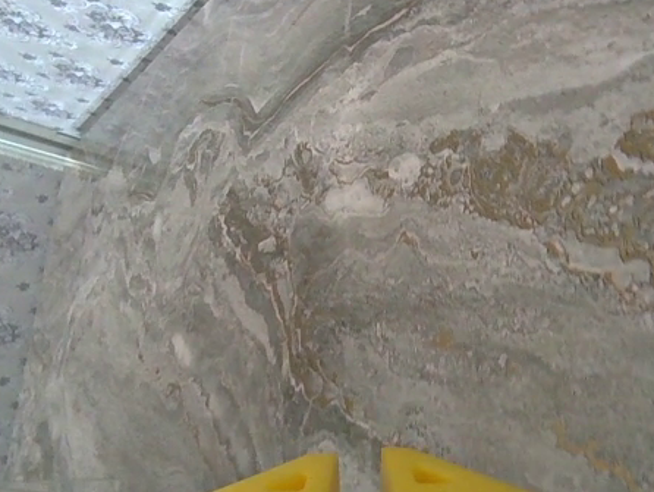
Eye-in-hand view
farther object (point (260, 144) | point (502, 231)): point (260, 144)
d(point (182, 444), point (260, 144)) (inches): 6
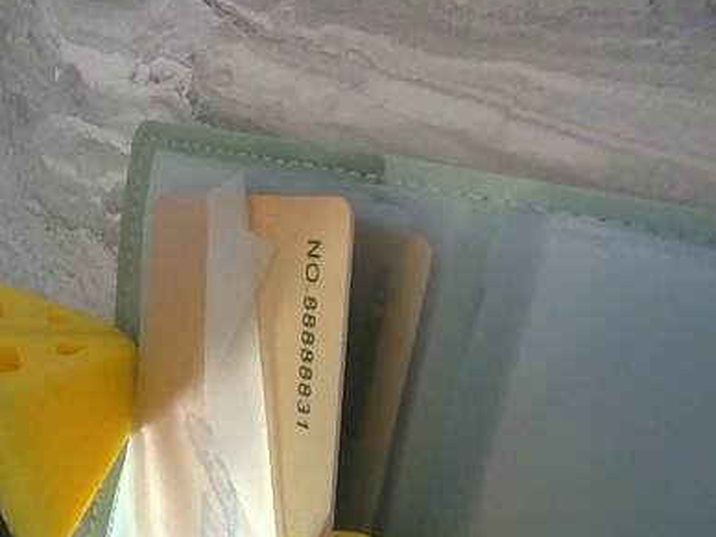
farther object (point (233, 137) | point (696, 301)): point (233, 137)
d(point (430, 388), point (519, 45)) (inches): 2
